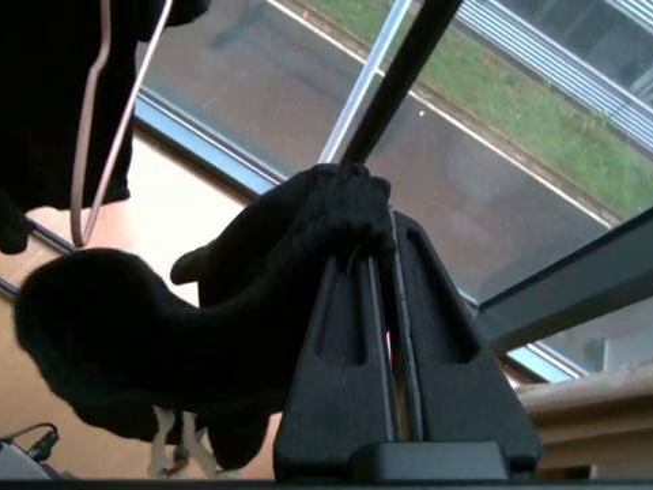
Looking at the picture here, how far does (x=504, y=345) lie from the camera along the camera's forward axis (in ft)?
3.682

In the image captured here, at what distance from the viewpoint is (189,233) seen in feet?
4.212

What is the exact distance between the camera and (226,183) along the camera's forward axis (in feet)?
4.536

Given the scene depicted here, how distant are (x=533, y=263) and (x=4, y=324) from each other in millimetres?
1334

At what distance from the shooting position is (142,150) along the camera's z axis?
1.366 m

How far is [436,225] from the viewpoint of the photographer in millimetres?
1230

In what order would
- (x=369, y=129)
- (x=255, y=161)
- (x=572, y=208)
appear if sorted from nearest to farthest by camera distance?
(x=369, y=129) → (x=572, y=208) → (x=255, y=161)

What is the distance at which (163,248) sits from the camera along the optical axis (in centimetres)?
124.3

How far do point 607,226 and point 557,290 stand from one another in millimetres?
179

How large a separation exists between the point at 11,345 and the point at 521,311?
124.5 centimetres

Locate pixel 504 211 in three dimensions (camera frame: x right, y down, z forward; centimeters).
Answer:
(44.5, -8.2, 107.4)

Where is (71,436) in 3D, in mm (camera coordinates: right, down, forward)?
(-582, 438, 1008)

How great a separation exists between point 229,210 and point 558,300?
3.085 ft

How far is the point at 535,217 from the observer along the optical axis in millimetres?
1035

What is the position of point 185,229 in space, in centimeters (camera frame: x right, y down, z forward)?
(-40.5, -4.3, 128.4)

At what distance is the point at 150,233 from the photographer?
125.2 centimetres

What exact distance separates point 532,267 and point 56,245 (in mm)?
1261

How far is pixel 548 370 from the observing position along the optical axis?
125.9 centimetres

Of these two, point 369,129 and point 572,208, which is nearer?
point 369,129

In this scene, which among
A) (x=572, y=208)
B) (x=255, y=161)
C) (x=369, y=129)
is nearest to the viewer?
(x=369, y=129)

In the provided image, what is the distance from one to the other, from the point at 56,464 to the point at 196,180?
81.1cm
